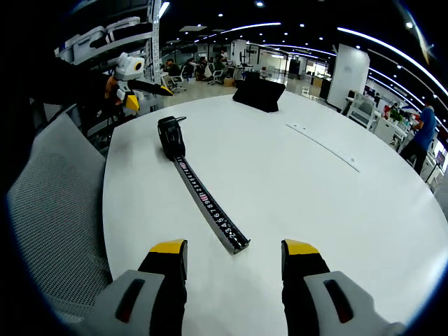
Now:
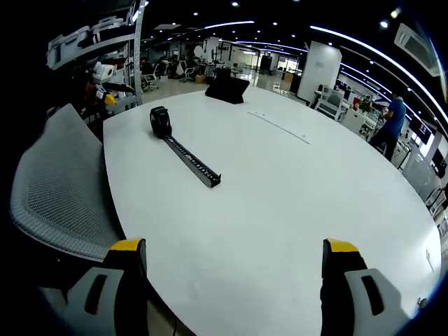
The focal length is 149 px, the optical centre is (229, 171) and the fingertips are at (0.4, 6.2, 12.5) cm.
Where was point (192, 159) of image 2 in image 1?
[199, 188]
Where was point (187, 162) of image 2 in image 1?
[192, 191]
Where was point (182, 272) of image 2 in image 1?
out of view
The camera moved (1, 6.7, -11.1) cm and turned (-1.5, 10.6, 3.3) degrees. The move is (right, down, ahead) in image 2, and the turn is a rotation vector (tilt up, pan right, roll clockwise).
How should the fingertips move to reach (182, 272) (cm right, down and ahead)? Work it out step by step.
In image 1: out of view, so can't triangulate
Depth ≈ 17.3 cm
Right of the camera ≈ -6.9 cm
Down from the camera ≈ 14.8 cm
Offset = (right, down, depth) - fingertips = (-6.9, 14.8, 17.3) - (0.4, 6.2, 12.5) = (-7.3, 8.6, 4.8) cm
Between the fingers? no
